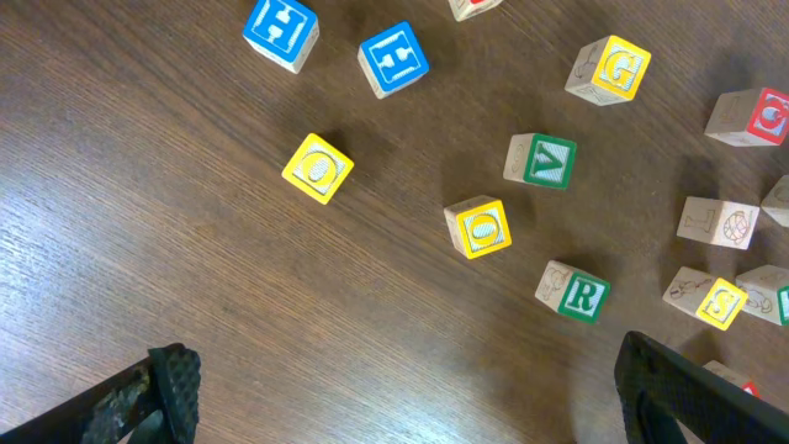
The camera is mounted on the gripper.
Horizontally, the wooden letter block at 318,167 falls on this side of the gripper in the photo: left
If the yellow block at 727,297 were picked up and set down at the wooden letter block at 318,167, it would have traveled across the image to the left.
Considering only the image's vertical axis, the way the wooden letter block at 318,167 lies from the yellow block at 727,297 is up.
